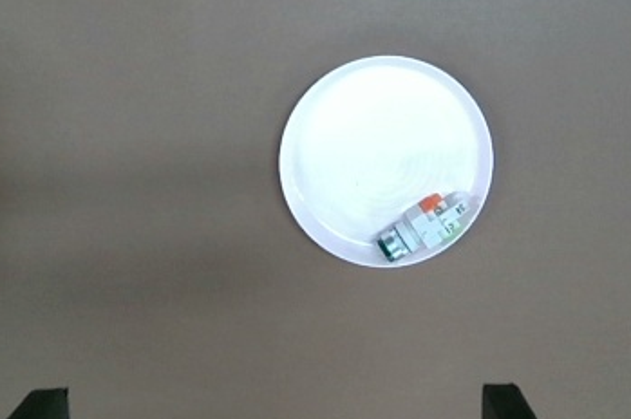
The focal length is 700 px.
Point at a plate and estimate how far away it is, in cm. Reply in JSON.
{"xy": [384, 134], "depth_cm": 61.4}
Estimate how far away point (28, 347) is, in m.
0.63
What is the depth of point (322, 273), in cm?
63.0
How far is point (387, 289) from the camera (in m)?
0.63
